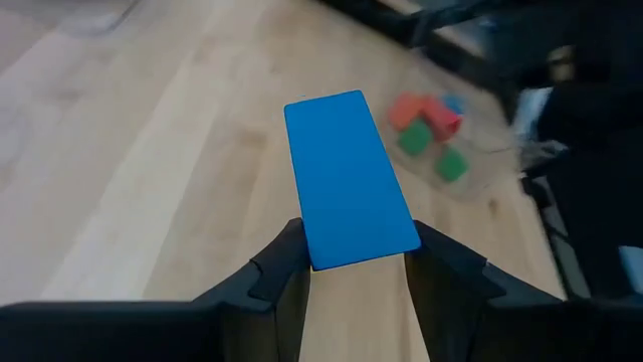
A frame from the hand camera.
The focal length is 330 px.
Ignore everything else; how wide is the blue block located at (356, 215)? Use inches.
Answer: around 1.1 inches
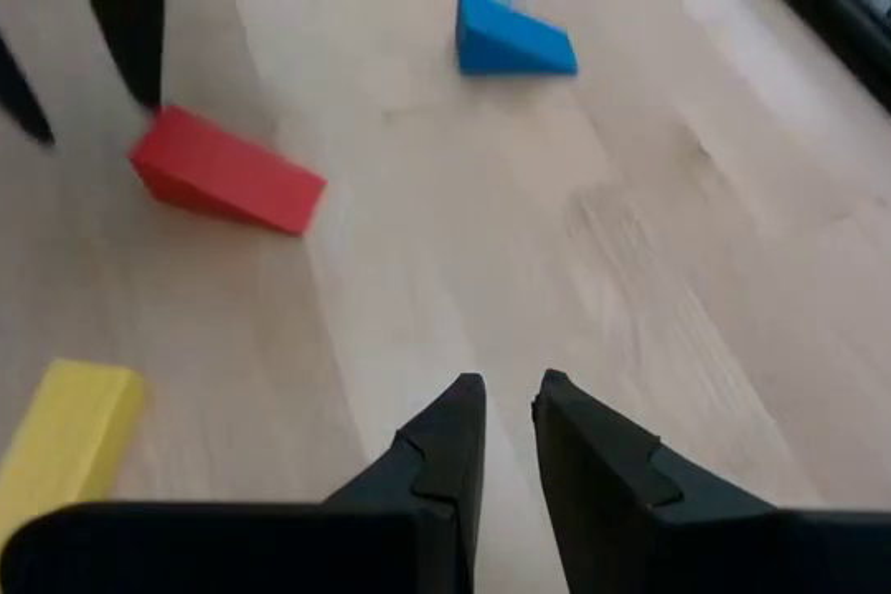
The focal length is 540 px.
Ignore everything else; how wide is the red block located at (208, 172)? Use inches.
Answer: around 1.2 inches
